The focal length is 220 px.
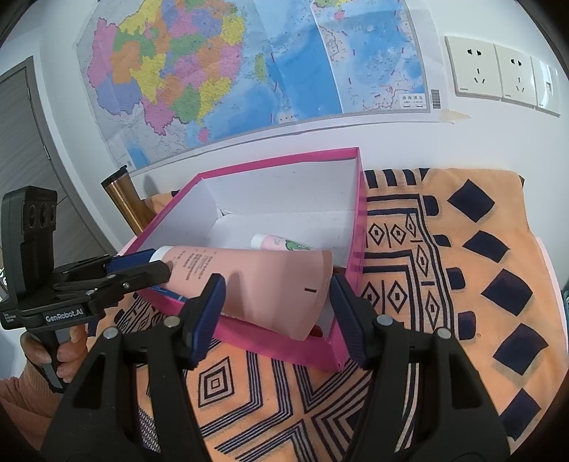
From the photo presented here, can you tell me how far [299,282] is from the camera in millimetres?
121

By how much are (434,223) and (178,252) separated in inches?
12.73

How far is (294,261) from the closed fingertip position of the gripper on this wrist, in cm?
1.7

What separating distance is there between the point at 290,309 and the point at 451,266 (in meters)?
0.219

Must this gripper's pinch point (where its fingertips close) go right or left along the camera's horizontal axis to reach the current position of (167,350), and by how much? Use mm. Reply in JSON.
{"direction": "left", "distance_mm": 38}

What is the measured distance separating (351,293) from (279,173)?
262 millimetres

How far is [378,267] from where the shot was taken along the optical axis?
0.246 meters

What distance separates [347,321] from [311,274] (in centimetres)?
4.2

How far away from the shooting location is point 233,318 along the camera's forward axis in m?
0.137

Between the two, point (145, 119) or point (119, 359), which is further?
point (145, 119)

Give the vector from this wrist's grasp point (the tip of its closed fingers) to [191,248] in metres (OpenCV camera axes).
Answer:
(-0.072, -0.015, 0.046)

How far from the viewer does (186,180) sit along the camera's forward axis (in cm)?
52.0

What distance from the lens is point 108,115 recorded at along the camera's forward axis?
0.482 m

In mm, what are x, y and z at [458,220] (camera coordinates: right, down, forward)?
(263, -4, 234)

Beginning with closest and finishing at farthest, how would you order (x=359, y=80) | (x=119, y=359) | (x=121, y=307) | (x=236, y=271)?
(x=119, y=359), (x=236, y=271), (x=359, y=80), (x=121, y=307)

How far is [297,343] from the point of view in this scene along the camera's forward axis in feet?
0.396

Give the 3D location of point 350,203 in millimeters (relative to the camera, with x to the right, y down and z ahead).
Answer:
(113, -30, 321)

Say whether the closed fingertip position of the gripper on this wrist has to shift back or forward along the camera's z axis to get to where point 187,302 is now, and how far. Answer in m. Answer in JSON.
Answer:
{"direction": "back", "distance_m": 0.042}

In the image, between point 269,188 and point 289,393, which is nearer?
point 289,393

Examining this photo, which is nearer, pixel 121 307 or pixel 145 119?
pixel 121 307

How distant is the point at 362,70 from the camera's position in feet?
0.742

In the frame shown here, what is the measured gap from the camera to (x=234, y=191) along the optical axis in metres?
0.392

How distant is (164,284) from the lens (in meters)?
0.165

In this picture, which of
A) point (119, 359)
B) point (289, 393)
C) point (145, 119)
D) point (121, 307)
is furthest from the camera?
point (145, 119)

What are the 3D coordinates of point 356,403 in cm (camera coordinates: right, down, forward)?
(7.1, 15.9, 13.4)

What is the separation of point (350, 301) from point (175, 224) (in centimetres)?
32.9

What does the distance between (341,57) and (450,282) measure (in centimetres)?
31.7
